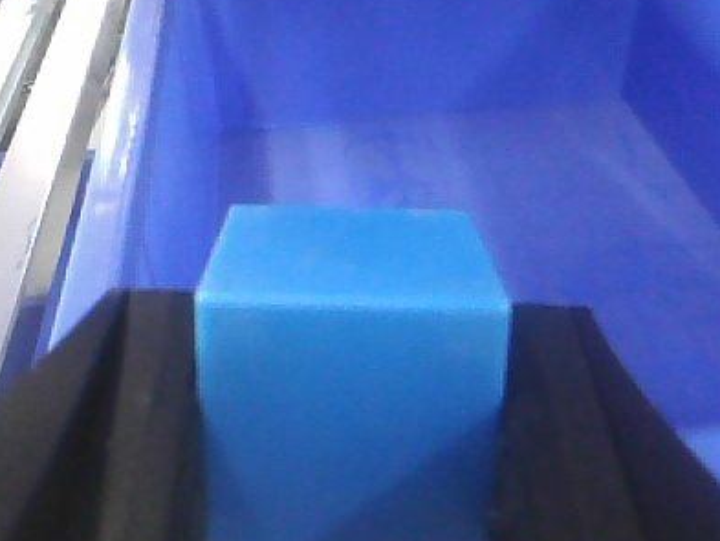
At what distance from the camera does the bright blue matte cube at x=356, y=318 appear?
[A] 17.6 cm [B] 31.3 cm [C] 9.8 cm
[C]

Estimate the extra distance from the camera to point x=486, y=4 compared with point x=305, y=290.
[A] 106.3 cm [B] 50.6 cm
[B]

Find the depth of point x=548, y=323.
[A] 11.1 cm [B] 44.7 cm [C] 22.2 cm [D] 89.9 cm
[A]

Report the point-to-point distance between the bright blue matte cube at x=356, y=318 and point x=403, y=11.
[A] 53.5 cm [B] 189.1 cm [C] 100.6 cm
[A]

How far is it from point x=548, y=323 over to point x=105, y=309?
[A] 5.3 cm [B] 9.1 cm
[A]

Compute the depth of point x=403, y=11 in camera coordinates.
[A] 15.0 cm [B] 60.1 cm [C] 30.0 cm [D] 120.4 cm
[B]

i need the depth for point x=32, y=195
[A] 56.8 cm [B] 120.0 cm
[A]

